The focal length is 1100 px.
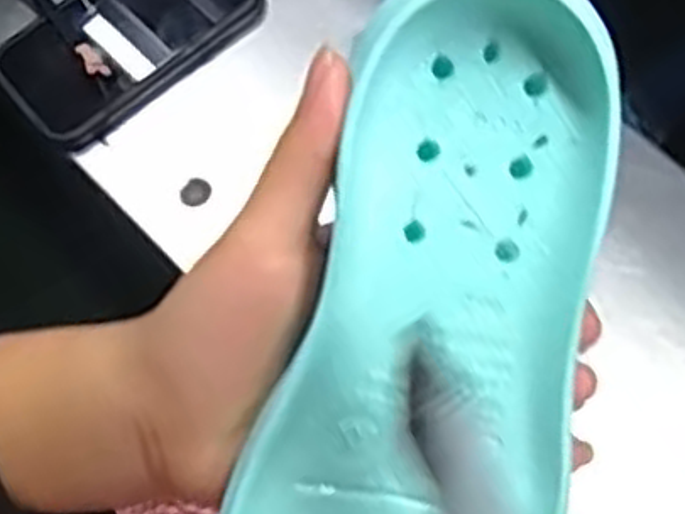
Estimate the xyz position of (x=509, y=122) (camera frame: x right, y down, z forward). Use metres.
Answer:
(0.042, -0.034, 0.279)

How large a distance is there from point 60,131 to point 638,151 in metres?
0.322

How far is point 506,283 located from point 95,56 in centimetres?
40.6

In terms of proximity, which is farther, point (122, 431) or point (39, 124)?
point (39, 124)

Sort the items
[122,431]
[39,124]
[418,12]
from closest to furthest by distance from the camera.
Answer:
[418,12] → [122,431] → [39,124]

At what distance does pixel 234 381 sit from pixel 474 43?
4.16 inches

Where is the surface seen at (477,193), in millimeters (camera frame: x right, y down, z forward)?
(35, -16, 281)

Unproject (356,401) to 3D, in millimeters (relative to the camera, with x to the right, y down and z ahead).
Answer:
(3, 38, 286)

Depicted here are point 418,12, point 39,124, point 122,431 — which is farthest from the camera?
point 39,124

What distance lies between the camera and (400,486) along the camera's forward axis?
290mm

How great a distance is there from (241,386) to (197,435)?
1.9 centimetres

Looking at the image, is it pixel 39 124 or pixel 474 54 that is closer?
pixel 474 54

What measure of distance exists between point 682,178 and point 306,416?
15.00 inches

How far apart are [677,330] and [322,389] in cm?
34.8

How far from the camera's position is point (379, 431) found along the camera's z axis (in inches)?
11.34

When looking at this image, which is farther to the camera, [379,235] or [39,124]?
[39,124]

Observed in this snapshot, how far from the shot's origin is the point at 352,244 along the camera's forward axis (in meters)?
0.280

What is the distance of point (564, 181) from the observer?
0.278 m

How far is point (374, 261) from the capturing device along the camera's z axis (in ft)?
0.927

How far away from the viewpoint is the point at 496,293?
11.13 inches

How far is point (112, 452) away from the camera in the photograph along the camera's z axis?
295 millimetres

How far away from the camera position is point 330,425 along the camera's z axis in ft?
0.936

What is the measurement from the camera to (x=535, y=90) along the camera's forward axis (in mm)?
278
